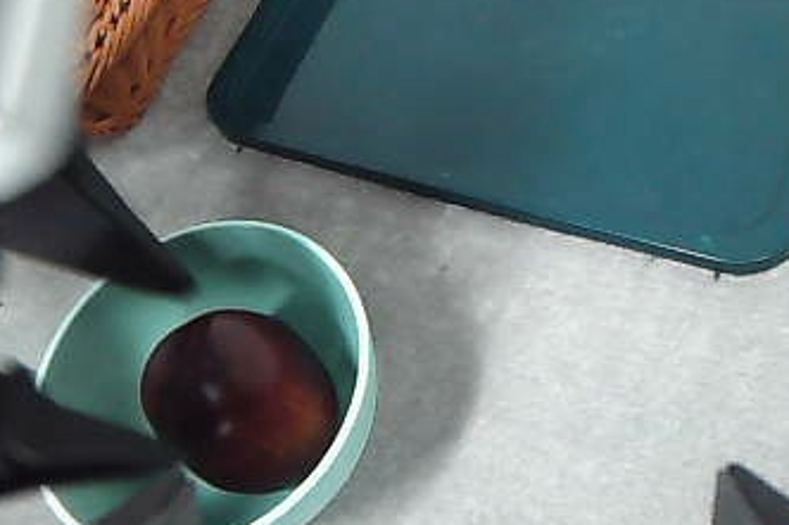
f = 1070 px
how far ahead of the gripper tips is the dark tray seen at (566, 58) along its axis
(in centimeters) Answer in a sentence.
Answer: The approach depth from the fingertips to the dark tray seen at (566, 58) is about 34.3 centimeters.
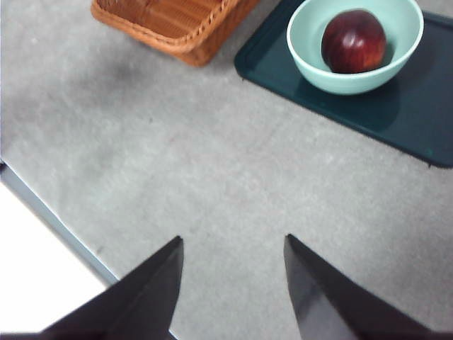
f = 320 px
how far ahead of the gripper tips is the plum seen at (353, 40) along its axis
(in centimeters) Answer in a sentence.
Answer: The approach depth from the fingertips to the plum seen at (353, 40) is about 21.7 centimeters.
